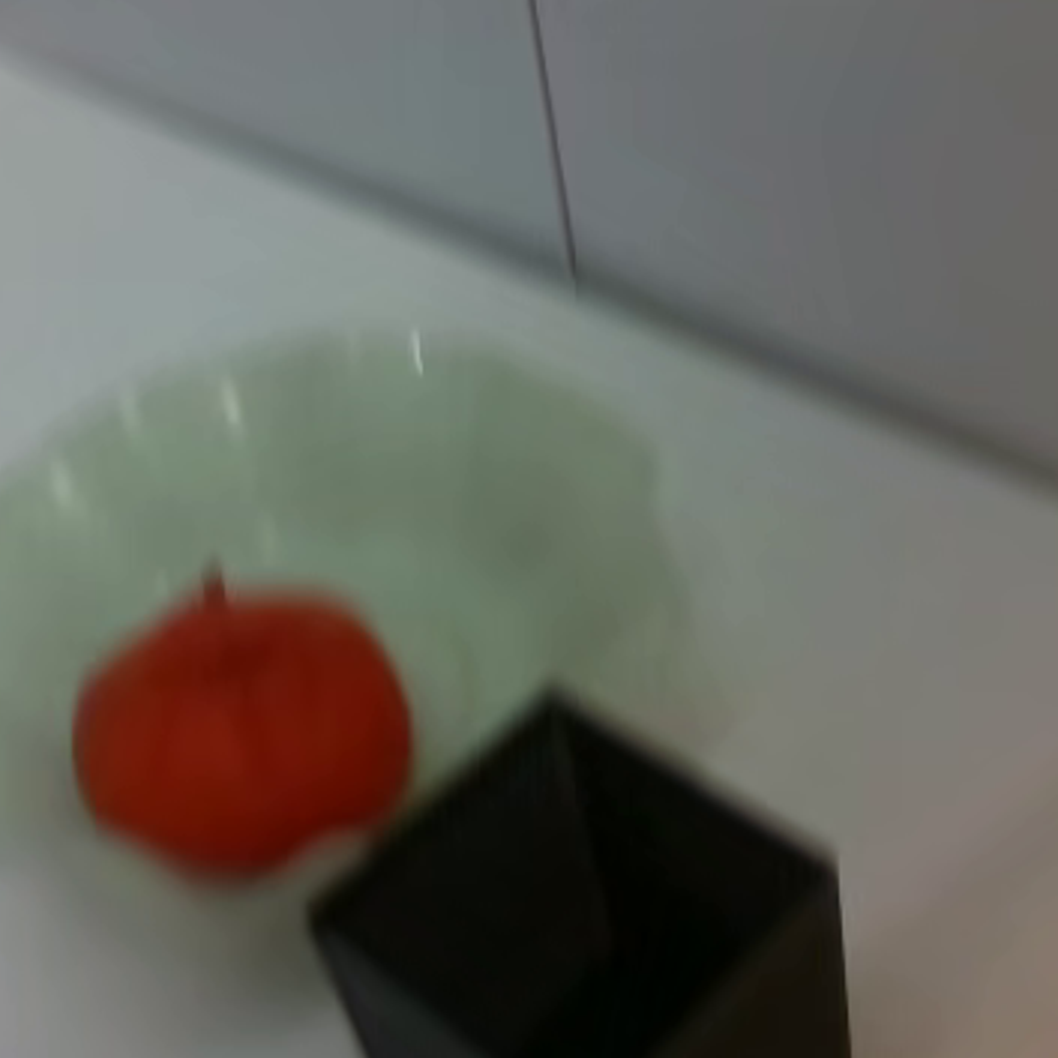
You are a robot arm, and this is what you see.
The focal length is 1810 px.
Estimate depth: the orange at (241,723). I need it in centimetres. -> 46cm
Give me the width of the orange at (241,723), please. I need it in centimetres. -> 8cm
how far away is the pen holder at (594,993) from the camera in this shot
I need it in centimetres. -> 43cm
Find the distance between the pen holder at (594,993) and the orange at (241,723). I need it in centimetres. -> 11cm
